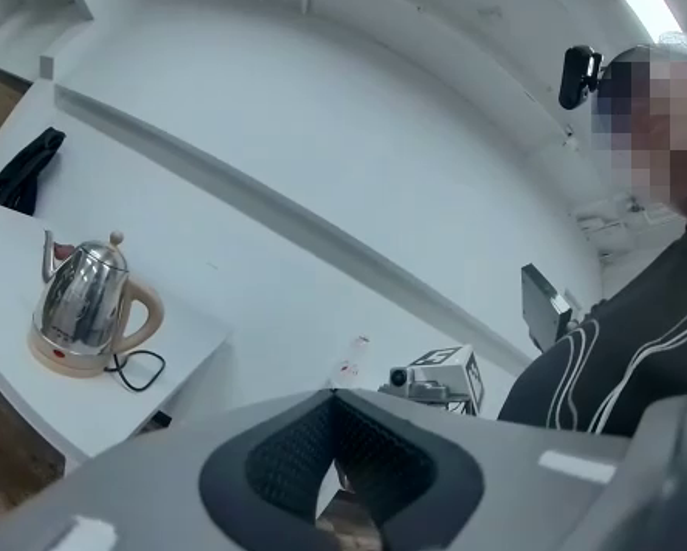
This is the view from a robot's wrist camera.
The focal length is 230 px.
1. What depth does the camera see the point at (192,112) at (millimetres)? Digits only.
1053
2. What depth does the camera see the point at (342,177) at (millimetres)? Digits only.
1198
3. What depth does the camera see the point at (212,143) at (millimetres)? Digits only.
1064
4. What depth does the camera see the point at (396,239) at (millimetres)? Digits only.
1231
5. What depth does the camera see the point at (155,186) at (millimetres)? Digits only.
1112
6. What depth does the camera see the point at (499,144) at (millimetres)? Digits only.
1526
